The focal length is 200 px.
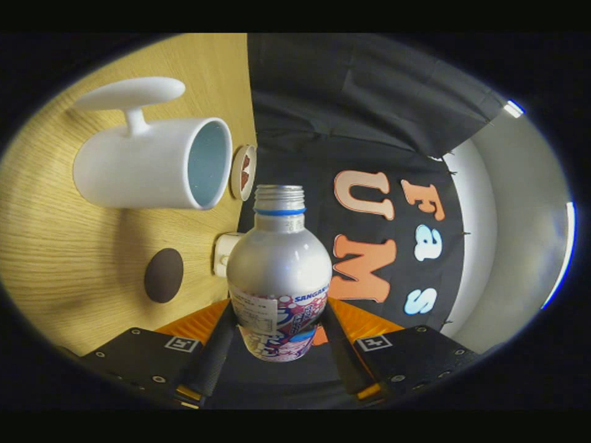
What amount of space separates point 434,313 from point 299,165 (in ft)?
3.749

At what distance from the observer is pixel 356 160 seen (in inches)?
35.66

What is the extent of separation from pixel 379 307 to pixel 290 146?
3.074ft

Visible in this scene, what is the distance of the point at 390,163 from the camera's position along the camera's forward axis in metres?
0.928

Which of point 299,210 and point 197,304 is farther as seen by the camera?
point 197,304

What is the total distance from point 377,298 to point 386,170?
705 millimetres

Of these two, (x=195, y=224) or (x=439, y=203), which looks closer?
(x=195, y=224)

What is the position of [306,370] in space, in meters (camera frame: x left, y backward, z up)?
(-0.076, -0.685, -0.781)

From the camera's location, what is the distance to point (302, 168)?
87.7cm

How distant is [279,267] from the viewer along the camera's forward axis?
98mm

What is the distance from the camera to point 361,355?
2.54 inches

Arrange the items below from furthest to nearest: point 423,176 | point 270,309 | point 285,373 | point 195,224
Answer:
point 423,176 > point 285,373 > point 195,224 > point 270,309

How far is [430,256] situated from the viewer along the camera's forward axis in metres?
0.850

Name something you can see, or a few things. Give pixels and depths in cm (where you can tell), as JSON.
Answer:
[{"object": "round disc", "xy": [244, 172]}, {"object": "silver bottle", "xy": [279, 264], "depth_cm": 9.8}, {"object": "dark round coaster", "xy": [164, 275], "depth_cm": 23.4}, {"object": "white cup", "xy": [154, 163]}]

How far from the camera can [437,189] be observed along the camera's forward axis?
0.934 meters

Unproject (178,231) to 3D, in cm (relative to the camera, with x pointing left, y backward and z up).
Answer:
(17.7, -27.1, -1.6)

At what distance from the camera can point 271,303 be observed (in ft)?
0.321

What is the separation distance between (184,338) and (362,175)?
960 mm
